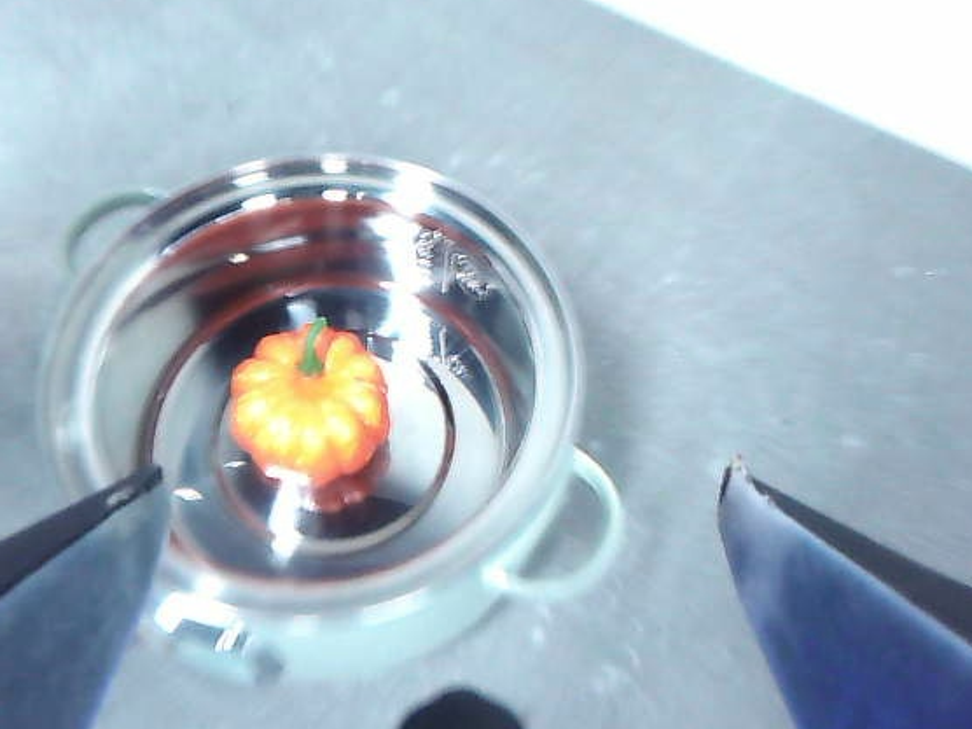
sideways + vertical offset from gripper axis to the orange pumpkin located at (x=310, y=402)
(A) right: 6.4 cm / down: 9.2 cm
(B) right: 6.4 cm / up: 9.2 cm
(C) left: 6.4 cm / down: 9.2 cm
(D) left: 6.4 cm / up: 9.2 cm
(C)
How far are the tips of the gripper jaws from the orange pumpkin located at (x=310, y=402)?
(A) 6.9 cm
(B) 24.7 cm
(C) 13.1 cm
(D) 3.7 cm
(B)
